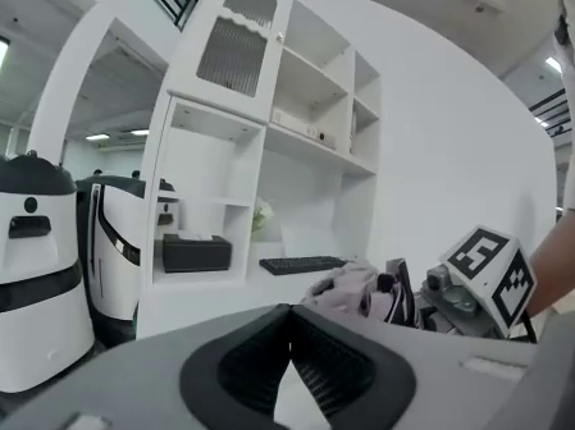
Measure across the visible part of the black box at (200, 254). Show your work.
True size ~ 21.5 cm
Opposite edges: (161, 254), (231, 254)
Apparent size = 231 - 161 = 70 px
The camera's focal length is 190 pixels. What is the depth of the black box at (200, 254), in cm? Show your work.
Distance from the camera = focal length * true size / apparent size = 190 * 21.5 / 70 = 58.4 cm
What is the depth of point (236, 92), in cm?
48.2
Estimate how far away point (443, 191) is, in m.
0.772
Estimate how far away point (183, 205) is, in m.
1.360
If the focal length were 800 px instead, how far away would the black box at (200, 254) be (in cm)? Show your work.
Distance from the camera = focal length * true size / apparent size = 800 * 21.5 / 70 = 245.7 cm
